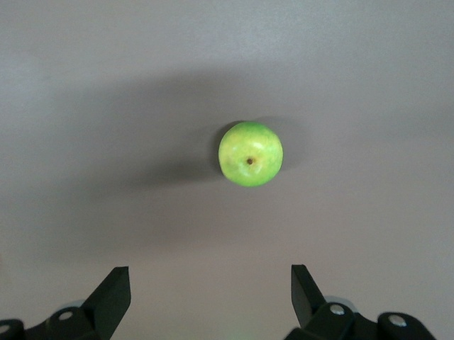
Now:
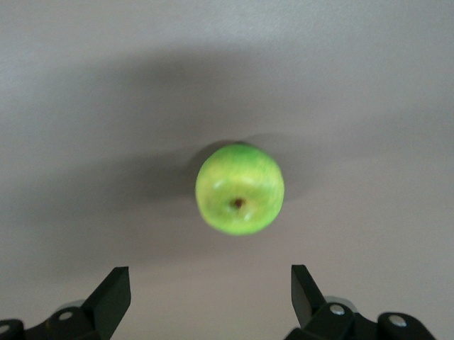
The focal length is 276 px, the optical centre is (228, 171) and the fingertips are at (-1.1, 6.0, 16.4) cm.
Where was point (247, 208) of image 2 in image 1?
[256, 165]
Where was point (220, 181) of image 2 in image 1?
[238, 144]
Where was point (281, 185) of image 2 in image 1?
[281, 150]
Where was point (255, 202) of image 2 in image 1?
[261, 160]
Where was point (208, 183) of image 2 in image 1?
[229, 146]
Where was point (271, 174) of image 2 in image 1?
[273, 140]
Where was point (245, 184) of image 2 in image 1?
[255, 146]
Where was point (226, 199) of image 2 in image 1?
[242, 157]
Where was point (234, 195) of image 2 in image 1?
[247, 154]
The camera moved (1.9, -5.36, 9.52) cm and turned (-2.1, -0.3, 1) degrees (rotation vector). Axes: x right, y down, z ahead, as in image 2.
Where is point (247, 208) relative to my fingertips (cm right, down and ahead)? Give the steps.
In image 1: (256, 165)
Lens distortion: small
With the camera's turn undone = (256, 165) rotated by (2.1, 0.3, -1) degrees = (257, 154)
Disparity in y = 154 - 208 = -54 px
Pixels from centre = 154 - 171 = -17 px
Depth = (focal length · move down - pixels from centre · move ahead) / disparity = (276 · (-5.36) - (-17) · 9.52) / (-54) = (-1479.36 - (-161.84)) / (-54) = -1317.52 / (-54) = 24.4 cm
Right of the camera = (x - centre x) · depth / focal length = (247 - 228) · 24.4 / 276 = 1.7 cm
Down from the camera = (y - centre y) · depth / focal length = (208 - 171) · 24.4 / 276 = 3.3 cm
From the fingertips = (right, down, depth) - fingertips = (1.7, 3.3, 24.4) - (-1.1, 6.0, 16.4) = (2.8, -2.7, 8.0) cm
Between the fingers? no
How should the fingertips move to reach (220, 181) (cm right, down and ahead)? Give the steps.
In image 1: (238, 144)
Lens distortion: small
With the camera's turn undone = (238, 144) rotated by (2.1, 0.3, -1) degrees = (239, 134)
Disparity in y = 134 - 181 = -47 px
Pixels from centre = 134 - 171 = -37 px
Depth = (focal length · move down - pixels from centre · move ahead) / disparity = (276 · (-5.36) - (-37) · 9.52) / (-47) = (-1479.36 - (-352.24)) / (-47) = -1127.12 / (-47) = 24.0 cm
Right of the camera = (x - centre x) · depth / focal length = (220 - 228) · 24.0 / 276 = -0.7 cm
Down from the camera = (y - centre y) · depth / focal length = (181 - 171) · 24.0 / 276 = 0.9 cm
From the fingertips = (right, down, depth) - fingertips = (-0.7, 0.9, 24.0) - (-1.1, 6.0, 16.4) = (0.4, -5.1, 7.6) cm
Between the fingers? no
